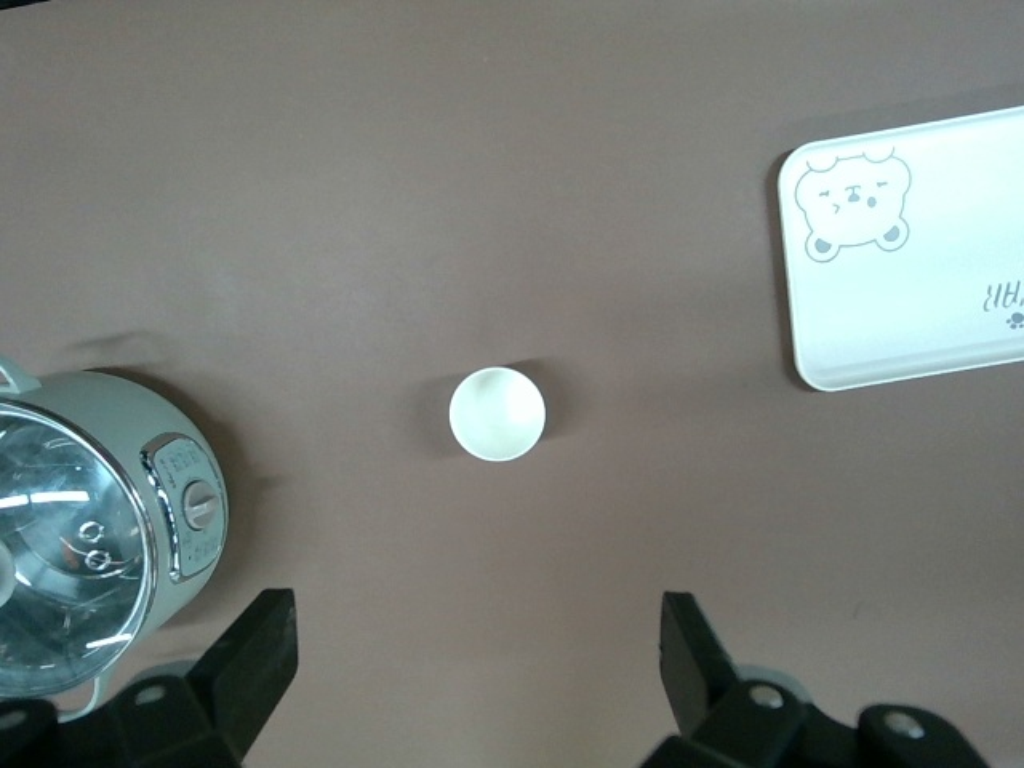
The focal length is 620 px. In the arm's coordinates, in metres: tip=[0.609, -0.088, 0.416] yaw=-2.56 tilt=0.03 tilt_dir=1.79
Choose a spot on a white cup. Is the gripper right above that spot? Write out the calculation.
White cup: pixel (496, 415)
Spot straight below the gripper: (509, 418)
Gap right in the image ≈ -0.010 m
Gap up in the image ≈ 0.003 m
Image right, in the arm's axes = (cos(yaw), sin(yaw)) = (cos(-2.56), sin(-2.56)) = (-0.836, -0.549)
Image up, in the arm's axes = (-sin(yaw), cos(yaw)) = (0.549, -0.836)
Move = gap right × image right + gap up × image up = -0.010 × (-0.836, -0.549) + 0.003 × (0.549, -0.836) = (0.010, 0.003) m
Target = tip + move = (0.609, -0.088) + (0.010, 0.003) = (0.619, -0.085) m
Length of the move = √(0.010² + 0.003²) = 0.010 m
Lined up (within 0.02 m)? 0.010 < 0.02, so yes
